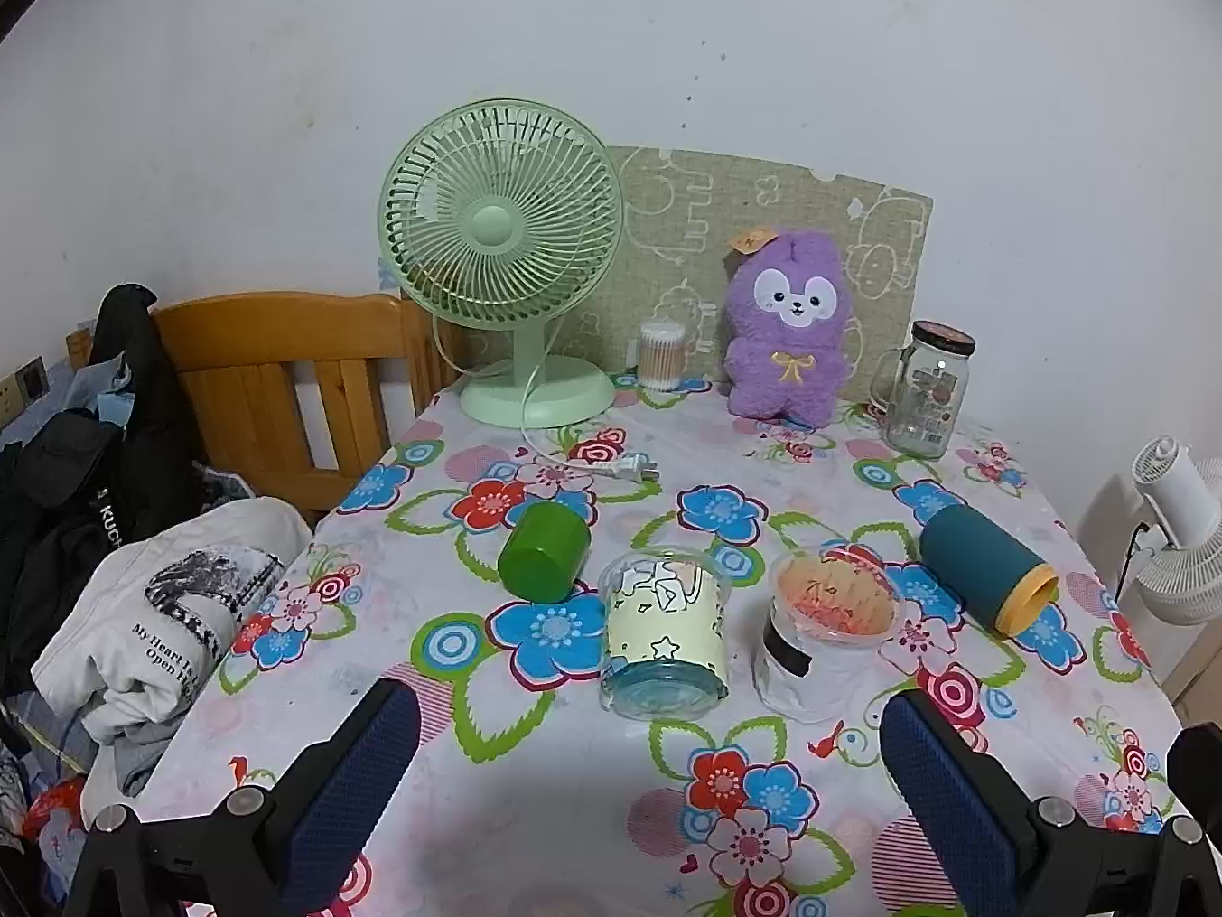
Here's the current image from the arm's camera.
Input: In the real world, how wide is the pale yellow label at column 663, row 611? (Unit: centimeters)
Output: 6.0 centimeters
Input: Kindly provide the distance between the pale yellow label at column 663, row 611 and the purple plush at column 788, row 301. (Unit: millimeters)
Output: Straight line: 418 millimeters.
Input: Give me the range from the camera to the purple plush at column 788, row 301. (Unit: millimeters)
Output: Depth: 547 millimeters.
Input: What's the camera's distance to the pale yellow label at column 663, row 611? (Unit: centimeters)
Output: The depth is 27.5 centimeters.
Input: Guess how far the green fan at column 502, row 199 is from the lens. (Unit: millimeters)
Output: Depth: 387 millimeters.
